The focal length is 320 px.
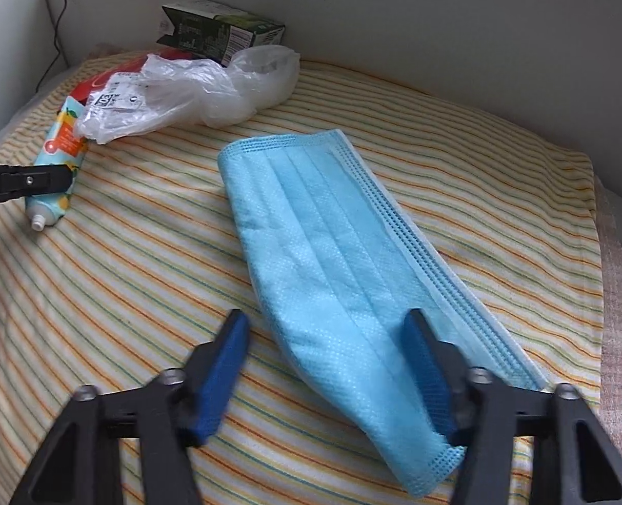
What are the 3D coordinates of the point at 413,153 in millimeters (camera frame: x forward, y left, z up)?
(175, -61, 59)

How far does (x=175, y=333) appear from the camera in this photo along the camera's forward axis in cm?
12.0

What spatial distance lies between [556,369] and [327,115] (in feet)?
0.65

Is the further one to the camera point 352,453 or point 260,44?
point 260,44

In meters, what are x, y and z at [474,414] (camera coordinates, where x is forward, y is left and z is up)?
(0.061, -0.038, -0.040)

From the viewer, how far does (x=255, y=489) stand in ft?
0.29

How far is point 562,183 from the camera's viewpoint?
0.532ft

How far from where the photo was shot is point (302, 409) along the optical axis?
104 millimetres

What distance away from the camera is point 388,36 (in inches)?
7.96

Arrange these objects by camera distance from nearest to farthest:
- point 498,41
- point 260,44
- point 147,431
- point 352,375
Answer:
point 147,431, point 352,375, point 498,41, point 260,44

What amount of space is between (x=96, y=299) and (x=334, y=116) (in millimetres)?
179

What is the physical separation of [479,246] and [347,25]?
0.20 m

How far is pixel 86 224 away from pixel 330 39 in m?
0.23

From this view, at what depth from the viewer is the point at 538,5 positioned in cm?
12.3

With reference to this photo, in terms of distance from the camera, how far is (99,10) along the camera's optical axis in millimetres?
261

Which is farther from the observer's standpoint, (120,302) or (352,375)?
(120,302)

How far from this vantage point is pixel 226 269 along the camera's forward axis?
0.445 feet

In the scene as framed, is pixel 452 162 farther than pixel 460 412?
Yes

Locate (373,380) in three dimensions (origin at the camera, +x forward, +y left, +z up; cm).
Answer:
(9.3, -1.9, -4.1)

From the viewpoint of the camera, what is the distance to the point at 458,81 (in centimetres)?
20.6

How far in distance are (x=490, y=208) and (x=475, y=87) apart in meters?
0.12

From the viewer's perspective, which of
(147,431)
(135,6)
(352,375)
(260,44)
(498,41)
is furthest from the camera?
(135,6)

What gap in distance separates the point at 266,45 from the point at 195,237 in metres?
0.15
